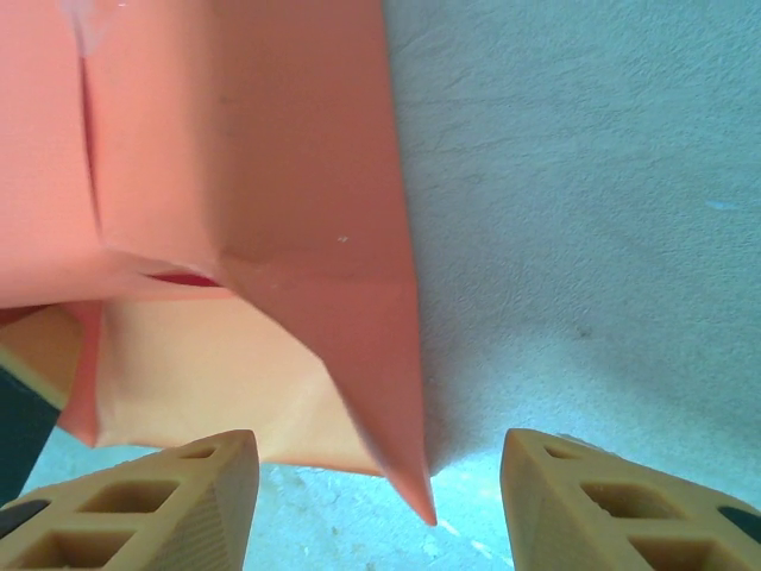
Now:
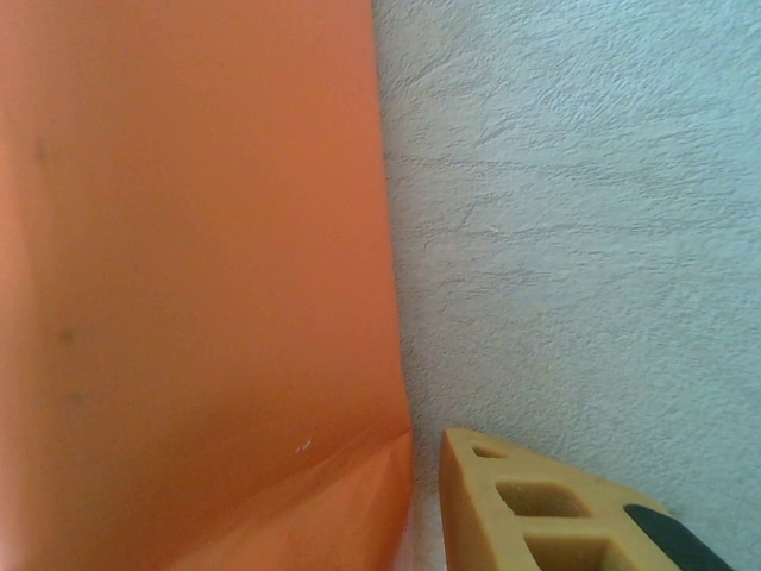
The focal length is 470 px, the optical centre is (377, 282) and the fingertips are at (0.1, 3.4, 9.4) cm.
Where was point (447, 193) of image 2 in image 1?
[426, 124]
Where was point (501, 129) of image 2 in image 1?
[461, 76]
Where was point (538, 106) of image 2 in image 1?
[485, 59]
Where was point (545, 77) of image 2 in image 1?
[489, 39]
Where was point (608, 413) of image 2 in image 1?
[539, 268]
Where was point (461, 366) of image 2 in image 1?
[439, 250]
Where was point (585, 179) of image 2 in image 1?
[517, 105]
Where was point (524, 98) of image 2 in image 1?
[476, 54]
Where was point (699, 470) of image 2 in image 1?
[600, 300]
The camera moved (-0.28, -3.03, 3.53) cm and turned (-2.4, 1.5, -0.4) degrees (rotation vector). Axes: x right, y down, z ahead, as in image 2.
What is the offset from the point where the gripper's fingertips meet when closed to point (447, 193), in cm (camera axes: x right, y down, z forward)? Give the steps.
In image 1: (426, 124)
Lens distortion: small
Corrected for the turn = (426, 124) rotated by (2.4, -1.5, 0.4) degrees = (415, 102)
Disparity in y = 102 - 193 = -91 px
Pixels from centre = 102 - 282 = -180 px
Depth = (focal length · move down - pixels from centre · move ahead) / disparity = (470 · (-3.03) - (-180) · 3.53) / (-91) = (-1424.1 - (-635.4)) / (-91) = -788.7 / (-91) = 8.7 cm
Right of the camera = (x - centre x) · depth / focal length = (447 - 377) · 8.7 / 470 = 1.3 cm
Down from the camera = (y - centre y) · depth / focal length = (193 - 282) · 8.7 / 470 = -1.6 cm
From the fingertips = (right, down, depth) - fingertips = (1.3, -1.6, 8.7) - (0.1, 3.4, 9.4) = (1.2, -5.0, -0.7) cm
If I closed now, would that point be between the fingertips? no
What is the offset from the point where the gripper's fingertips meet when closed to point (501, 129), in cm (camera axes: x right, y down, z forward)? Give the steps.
In image 1: (461, 76)
Lens distortion: small
Corrected for the turn = (461, 76) rotated by (2.4, -1.5, 0.4) degrees = (451, 54)
Disparity in y = 54 - 129 = -75 px
Pixels from centre = 54 - 282 = -228 px
Depth = (focal length · move down - pixels from centre · move ahead) / disparity = (470 · (-3.03) - (-228) · 3.53) / (-75) = (-1424.1 - (-804.84)) / (-75) = -619.26 / (-75) = 8.3 cm
Right of the camera = (x - centre x) · depth / focal length = (501 - 377) · 8.3 / 470 = 2.2 cm
Down from the camera = (y - centre y) · depth / focal length = (129 - 282) · 8.3 / 470 = -2.7 cm
From the fingertips = (right, down, depth) - fingertips = (2.2, -2.7, 8.3) - (0.1, 3.4, 9.4) = (2.1, -6.1, -1.1) cm
If I closed now, would that point be between the fingertips? no
